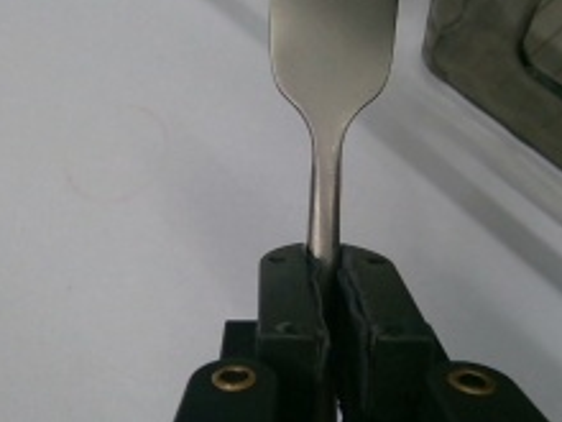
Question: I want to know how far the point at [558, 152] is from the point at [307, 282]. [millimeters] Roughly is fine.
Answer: 119 mm

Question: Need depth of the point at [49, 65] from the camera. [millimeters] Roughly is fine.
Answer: 221 mm

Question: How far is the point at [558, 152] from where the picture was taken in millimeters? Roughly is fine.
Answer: 171 mm

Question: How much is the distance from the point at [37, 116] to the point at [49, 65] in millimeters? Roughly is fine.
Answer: 23 mm

